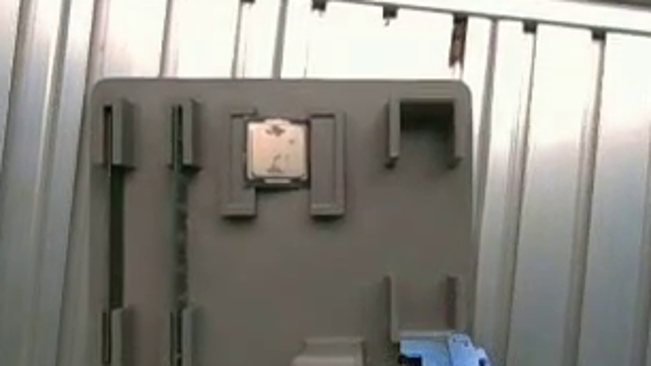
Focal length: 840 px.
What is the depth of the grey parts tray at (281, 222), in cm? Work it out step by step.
Real size ≈ 20.3 cm
Edges: (92, 280), (471, 280)
Size in pixels = 471 - 92 = 379 px
Depth = focal length * real size / size in pixels = 840 * 20.3 / 379 = 45.0 cm
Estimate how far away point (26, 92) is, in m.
0.461
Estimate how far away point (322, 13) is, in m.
0.477
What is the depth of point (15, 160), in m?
0.460
